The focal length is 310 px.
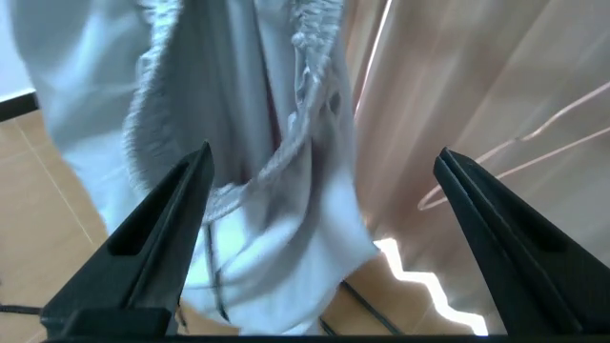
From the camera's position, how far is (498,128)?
2.069ft

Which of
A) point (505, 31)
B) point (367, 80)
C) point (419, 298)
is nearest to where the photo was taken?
point (505, 31)

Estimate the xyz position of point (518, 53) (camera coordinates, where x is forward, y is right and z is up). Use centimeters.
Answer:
(52.4, 37.0, 20.3)

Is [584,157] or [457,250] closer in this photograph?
[584,157]

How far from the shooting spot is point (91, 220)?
1.20m

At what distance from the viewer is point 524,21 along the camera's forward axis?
490mm

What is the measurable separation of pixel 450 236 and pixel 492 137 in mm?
387

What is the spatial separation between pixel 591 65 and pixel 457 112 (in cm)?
22.5

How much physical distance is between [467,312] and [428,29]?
0.93 metres

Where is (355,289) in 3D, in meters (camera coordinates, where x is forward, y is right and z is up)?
(1.048, 0.176, -0.398)

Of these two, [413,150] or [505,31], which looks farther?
[413,150]

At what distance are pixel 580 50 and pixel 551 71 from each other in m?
0.05

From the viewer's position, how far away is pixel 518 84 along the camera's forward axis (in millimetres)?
555

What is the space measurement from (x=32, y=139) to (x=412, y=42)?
1695 millimetres

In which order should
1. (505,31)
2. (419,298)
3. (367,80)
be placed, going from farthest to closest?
(419,298), (367,80), (505,31)

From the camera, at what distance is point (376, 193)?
3.316ft

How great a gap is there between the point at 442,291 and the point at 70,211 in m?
1.45

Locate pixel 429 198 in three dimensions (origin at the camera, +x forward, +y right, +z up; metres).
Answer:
(0.883, 0.361, -0.076)

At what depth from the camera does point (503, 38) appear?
52.3 centimetres

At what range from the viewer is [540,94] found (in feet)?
1.78

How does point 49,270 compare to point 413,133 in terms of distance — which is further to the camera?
point 49,270

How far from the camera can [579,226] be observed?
649 mm

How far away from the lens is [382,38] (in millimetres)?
666
